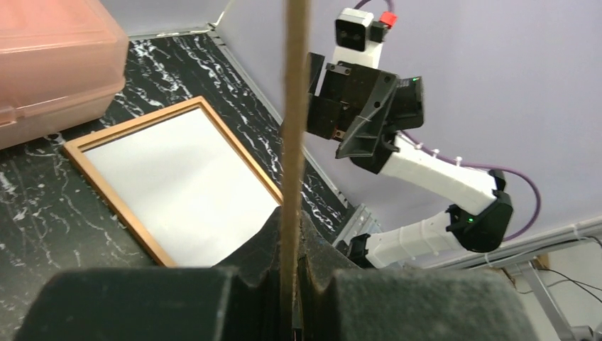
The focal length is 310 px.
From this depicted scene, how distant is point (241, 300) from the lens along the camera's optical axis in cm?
4.2

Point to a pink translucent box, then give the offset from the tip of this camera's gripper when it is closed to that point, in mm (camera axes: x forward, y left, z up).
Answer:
(50,64), offset (251, 322, 162)

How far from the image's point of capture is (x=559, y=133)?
67.2 cm

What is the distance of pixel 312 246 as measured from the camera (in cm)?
9.1

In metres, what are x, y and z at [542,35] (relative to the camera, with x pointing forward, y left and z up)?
(0.618, -0.505, 0.282)

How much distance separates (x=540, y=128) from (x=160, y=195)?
83.7 cm

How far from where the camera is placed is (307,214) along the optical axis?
84.2 cm

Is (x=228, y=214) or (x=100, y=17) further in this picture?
(x=228, y=214)

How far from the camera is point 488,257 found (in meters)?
0.763

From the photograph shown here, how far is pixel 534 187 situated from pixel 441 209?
23.5 centimetres

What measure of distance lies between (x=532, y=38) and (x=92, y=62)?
2.693 feet

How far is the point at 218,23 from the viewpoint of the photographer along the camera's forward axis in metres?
0.990

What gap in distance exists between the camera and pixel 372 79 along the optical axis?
0.374 metres

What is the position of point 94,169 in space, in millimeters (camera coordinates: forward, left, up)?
(534, 352, 7)

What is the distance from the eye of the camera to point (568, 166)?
68.9 cm

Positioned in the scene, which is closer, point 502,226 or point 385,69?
point 502,226

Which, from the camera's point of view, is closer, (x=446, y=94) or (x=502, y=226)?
(x=502, y=226)

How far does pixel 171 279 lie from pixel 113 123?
689 mm
